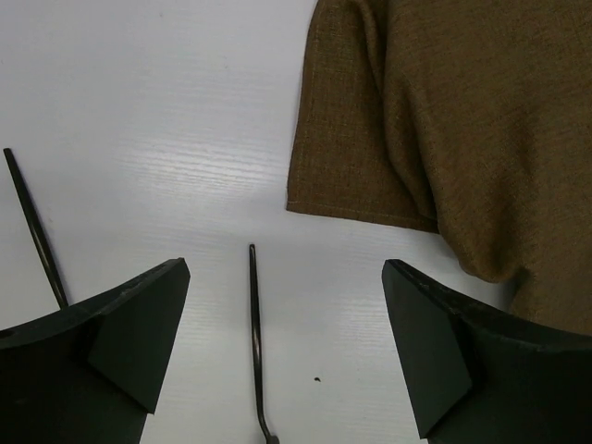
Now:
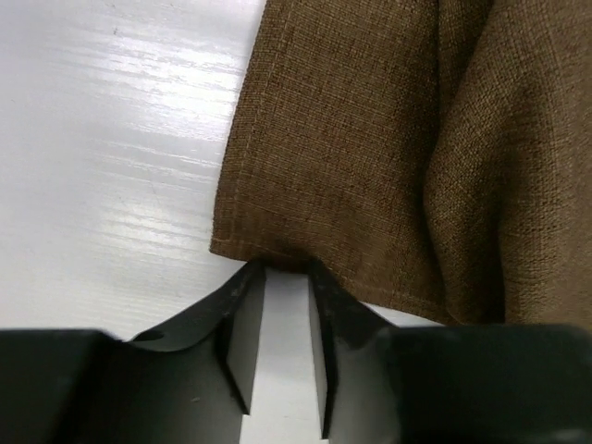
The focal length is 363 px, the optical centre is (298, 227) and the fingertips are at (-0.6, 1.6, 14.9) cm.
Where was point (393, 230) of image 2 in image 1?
[379, 181]
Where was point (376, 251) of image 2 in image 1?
[372, 194]
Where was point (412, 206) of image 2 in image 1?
[386, 168]
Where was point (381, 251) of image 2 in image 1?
[375, 193]
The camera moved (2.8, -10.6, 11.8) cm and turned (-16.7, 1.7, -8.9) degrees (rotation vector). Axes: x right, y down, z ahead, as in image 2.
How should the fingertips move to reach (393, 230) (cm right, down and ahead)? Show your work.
Match in image 1: (379, 181)
Lens distortion: small
With the camera's turn undone = (379, 181) rotated by (16.7, -1.7, 8.9) degrees = (389, 81)
Parallax in y = 81 - 230 = -149 px
Pixels from centre = 81 - 227 = -146 px
Depth = (focal length * move down - pixels from centre * move ahead) / parallax = (363 * (-10.6) - (-146) * 11.8) / (-149) = (-3847.8 - (-1722.8)) / (-149) = -2125 / (-149) = 14.3 cm
Right of the camera = (x - centre x) * depth / focal length = (393 - 298) * 14.3 / 363 = 3.7 cm
Down from the camera = (y - centre y) * depth / focal length = (230 - 227) * 14.3 / 363 = 0.1 cm
From the fingertips = (right, down, depth) - fingertips = (3.7, 0.1, 14.3) - (-0.6, 1.6, 14.9) = (4.3, -1.5, -0.6) cm
Between the fingers? maybe
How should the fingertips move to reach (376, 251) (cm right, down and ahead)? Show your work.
Match in image 1: (372, 194)
Lens distortion: small
With the camera's turn undone = (372, 194) rotated by (16.7, -1.7, 8.9) degrees = (378, 94)
Parallax in y = 94 - 251 = -157 px
Pixels from centre = 94 - 227 = -133 px
Depth = (focal length * move down - pixels from centre * move ahead) / parallax = (363 * (-10.6) - (-133) * 11.8) / (-157) = (-3847.8 - (-1569.4)) / (-157) = -2278.4 / (-157) = 14.5 cm
Right of the camera = (x - centre x) * depth / focal length = (376 - 298) * 14.5 / 363 = 3.1 cm
Down from the camera = (y - centre y) * depth / focal length = (251 - 227) * 14.5 / 363 = 1.0 cm
From the fingertips = (right, down, depth) - fingertips = (3.1, 1.0, 14.5) - (-0.6, 1.6, 14.9) = (3.7, -0.6, -0.4) cm
Between the fingers? maybe
